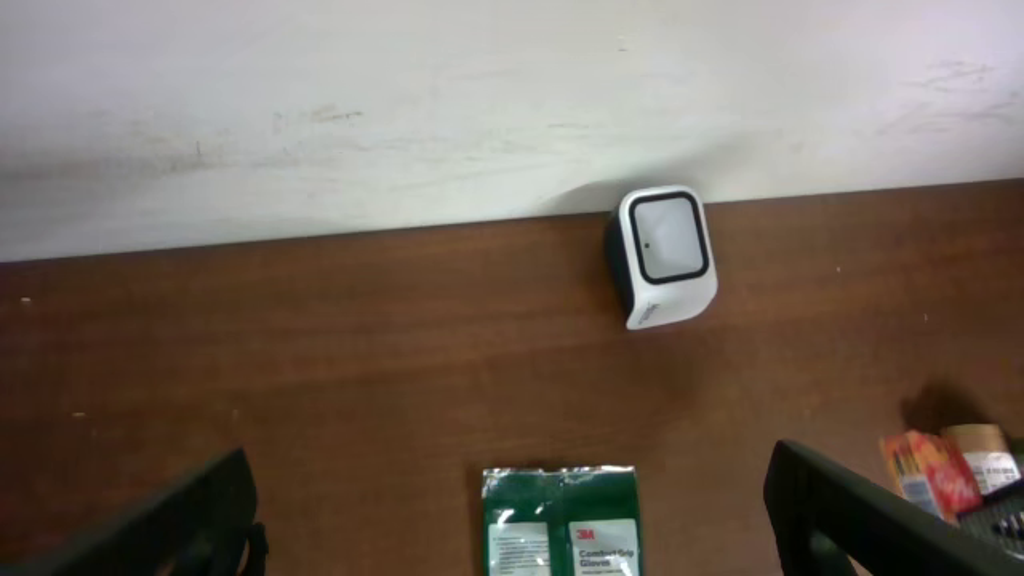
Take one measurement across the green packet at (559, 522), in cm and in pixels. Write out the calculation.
Physical span ≈ 13.8 cm
Edge pixels: (484, 524), (639, 520)
Span in the image = sqrt((639 - 484)^2 + (524 - 520)^2) = 155 px
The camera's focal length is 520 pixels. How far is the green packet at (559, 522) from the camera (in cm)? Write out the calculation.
Depth = focal length * physical span / span in the image = 520 * 13.8 / 155 = 46.3 cm
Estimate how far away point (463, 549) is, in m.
0.438
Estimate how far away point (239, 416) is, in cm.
45.8
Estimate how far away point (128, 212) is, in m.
0.452
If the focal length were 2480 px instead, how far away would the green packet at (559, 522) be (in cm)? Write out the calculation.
Depth = focal length * physical span / span in the image = 2480 * 13.8 / 155 = 220.8 cm
